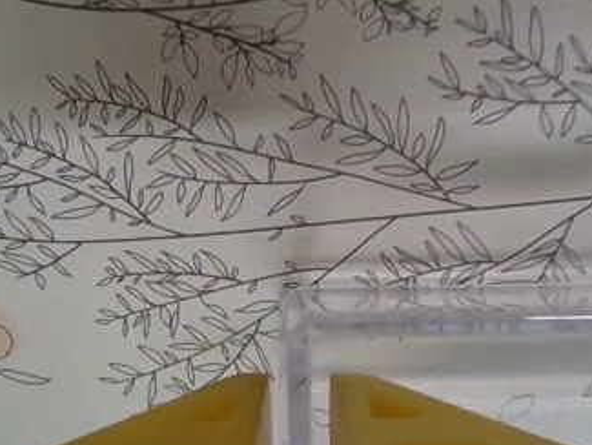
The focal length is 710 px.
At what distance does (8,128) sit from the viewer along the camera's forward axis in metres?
0.136

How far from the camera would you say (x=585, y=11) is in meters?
0.130

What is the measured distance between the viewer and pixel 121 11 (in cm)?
13.0

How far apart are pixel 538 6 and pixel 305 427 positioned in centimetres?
9.6

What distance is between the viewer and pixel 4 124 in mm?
136

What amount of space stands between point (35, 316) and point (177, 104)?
0.173 feet

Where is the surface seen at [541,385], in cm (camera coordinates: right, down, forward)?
(5.0, 3.3, 15.0)

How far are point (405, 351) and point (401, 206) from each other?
30 millimetres

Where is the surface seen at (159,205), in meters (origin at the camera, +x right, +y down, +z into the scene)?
(-0.027, -0.004, 0.140)

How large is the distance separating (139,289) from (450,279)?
0.062m

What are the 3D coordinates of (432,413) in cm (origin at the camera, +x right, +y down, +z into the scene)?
(1.5, 2.0, 8.0)

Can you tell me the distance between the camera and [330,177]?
13.8 centimetres

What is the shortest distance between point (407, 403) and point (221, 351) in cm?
7.1

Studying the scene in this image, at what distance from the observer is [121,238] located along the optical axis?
142mm

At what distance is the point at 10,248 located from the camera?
142 mm

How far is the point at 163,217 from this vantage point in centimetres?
14.1

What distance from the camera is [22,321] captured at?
14.7 cm

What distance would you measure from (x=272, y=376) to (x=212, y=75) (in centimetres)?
6.2
